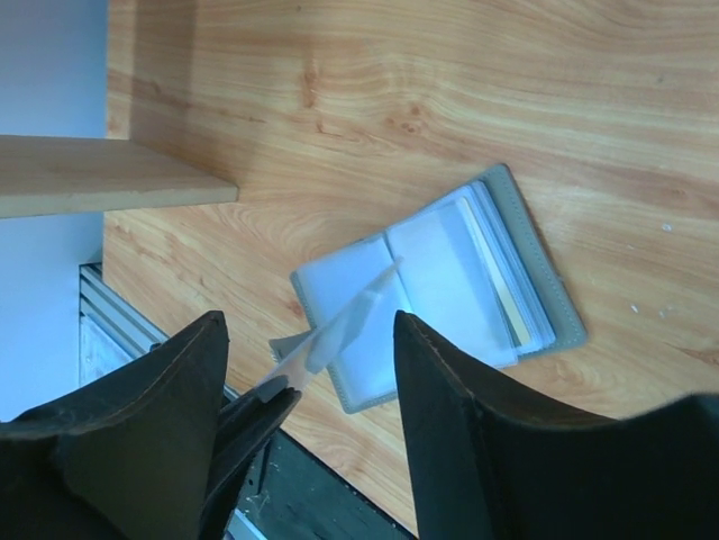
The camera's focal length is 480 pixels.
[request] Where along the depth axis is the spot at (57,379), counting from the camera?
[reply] 67.2 centimeters
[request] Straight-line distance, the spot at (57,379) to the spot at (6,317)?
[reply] 13.5 centimeters
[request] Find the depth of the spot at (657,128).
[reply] 22.6 centimeters
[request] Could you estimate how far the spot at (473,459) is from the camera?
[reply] 7.5 centimeters
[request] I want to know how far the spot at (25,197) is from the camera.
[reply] 27.7 centimeters
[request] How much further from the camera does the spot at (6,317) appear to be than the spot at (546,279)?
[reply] 32.4 centimeters
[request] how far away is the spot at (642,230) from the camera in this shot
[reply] 23.6 centimeters
